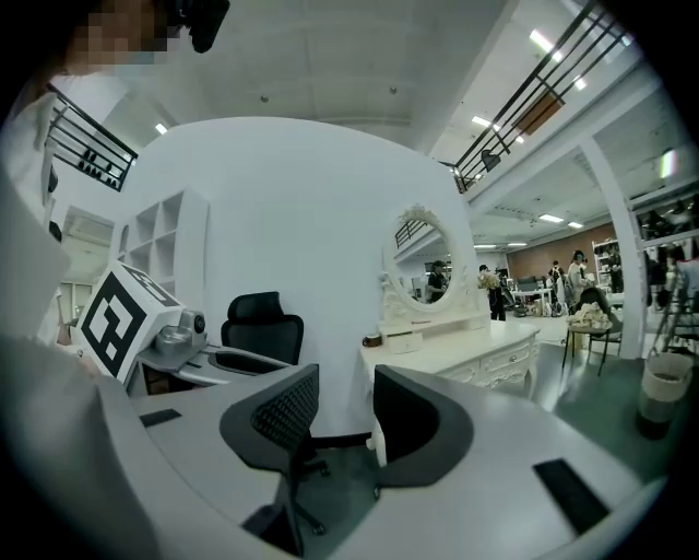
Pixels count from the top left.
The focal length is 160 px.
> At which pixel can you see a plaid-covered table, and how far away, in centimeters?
no plaid-covered table in view
